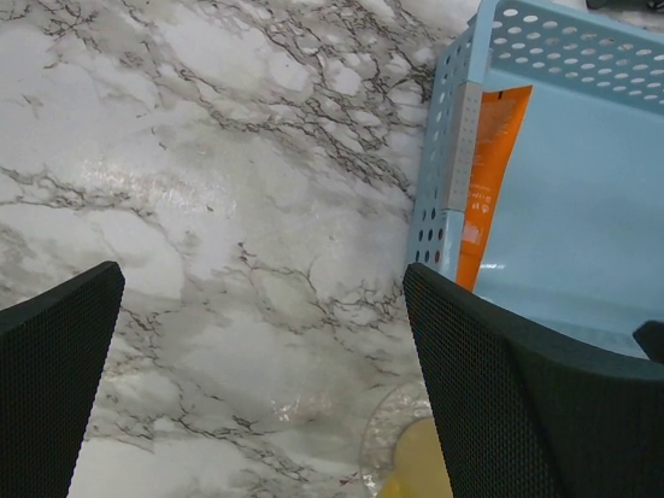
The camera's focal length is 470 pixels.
Q: In the camera image, with column numbers increasing rightward, does the tube at 503,109 have a smaller or larger column number than the gripper?
A: larger
Q: If the photo were rotated a quarter turn counterclockwise, would the tube at 503,109 end up nearer the bottom or top?
A: top
Q: Would the centre of the photo get closer to the blue basket at 575,250 if the blue basket at 575,250 were nudged slightly leftward?
A: yes
